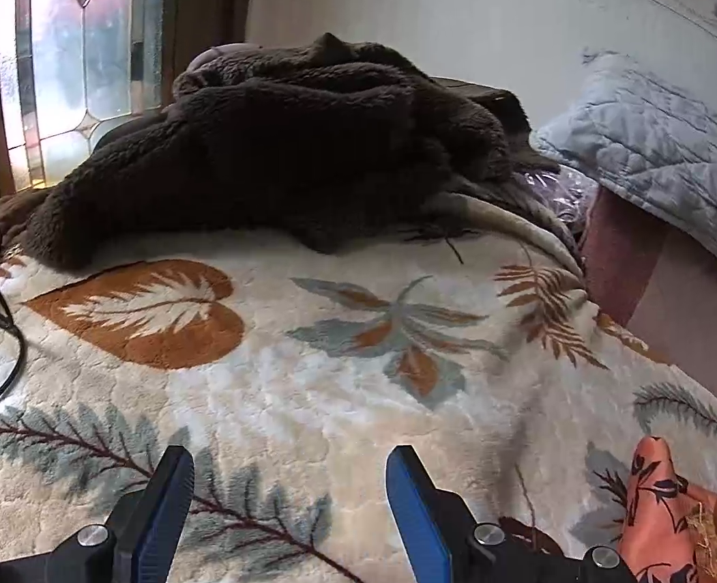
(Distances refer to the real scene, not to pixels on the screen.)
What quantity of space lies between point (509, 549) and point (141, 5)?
0.971 meters

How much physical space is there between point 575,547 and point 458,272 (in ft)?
0.882

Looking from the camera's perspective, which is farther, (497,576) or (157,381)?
(157,381)

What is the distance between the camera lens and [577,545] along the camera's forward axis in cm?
20.2

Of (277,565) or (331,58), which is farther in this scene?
(331,58)

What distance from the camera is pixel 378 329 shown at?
30.7cm

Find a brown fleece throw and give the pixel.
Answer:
(289, 164)

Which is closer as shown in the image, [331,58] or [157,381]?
[157,381]

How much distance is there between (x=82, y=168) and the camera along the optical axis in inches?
10.31

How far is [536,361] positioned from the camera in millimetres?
331

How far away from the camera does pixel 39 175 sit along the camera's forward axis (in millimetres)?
620

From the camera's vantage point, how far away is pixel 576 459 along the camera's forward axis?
259 millimetres

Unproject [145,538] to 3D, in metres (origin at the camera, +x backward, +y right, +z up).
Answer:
(-0.062, -0.039, -0.047)

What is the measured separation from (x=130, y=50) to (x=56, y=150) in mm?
260

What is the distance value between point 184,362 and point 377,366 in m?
0.125

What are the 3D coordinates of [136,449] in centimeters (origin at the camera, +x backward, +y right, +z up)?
(-18.1, -11.2, -8.0)

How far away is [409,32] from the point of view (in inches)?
30.77

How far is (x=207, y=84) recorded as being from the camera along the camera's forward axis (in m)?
0.445
